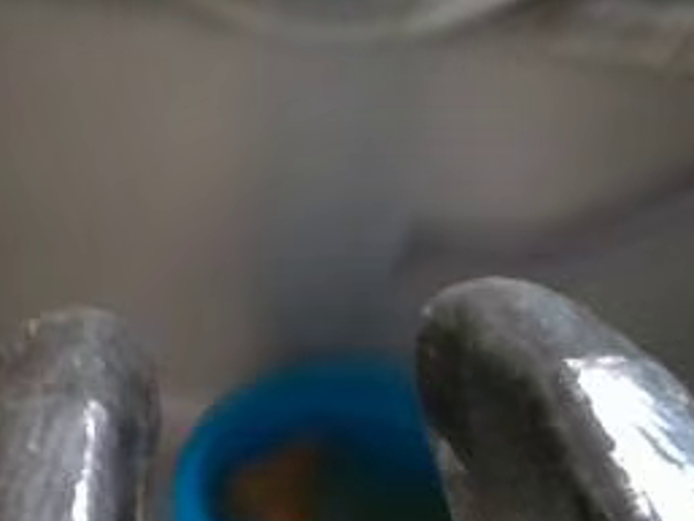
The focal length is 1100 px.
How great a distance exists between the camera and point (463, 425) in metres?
0.089

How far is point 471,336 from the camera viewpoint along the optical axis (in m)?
0.087

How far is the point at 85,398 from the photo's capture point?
71 millimetres

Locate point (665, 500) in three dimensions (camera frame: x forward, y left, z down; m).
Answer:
(0.065, -0.018, 0.014)

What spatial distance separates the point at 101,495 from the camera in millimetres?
63

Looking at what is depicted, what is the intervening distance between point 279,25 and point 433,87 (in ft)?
0.220

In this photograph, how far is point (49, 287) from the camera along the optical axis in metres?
0.481

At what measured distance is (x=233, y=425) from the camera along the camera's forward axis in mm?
452

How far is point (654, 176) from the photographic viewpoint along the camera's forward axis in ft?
1.437

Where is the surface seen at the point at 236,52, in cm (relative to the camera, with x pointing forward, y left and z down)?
(43.1, 4.5, -8.2)

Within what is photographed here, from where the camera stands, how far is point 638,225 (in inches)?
17.52

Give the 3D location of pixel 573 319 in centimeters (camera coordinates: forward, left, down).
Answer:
(8.3, -1.6, 0.5)

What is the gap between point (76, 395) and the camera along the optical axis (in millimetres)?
71
